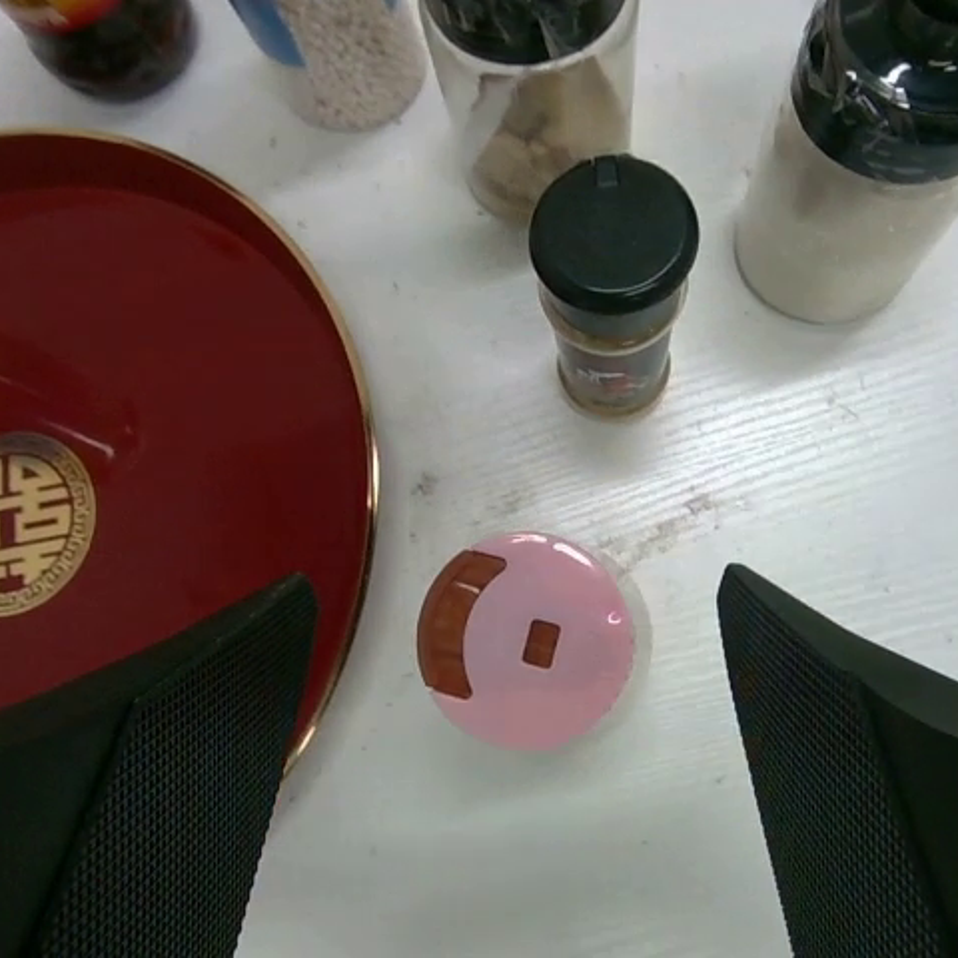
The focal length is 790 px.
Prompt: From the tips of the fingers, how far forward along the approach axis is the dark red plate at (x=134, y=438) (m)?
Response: Approximately 0.125 metres

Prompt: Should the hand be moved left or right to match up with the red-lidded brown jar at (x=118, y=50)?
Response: Left

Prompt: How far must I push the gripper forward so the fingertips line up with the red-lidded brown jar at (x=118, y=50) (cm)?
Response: Approximately 24.4 centimetres

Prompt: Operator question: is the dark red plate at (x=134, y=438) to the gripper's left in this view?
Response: Yes

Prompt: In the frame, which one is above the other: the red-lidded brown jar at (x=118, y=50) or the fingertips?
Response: The red-lidded brown jar at (x=118, y=50)

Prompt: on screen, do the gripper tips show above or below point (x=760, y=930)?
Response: Above

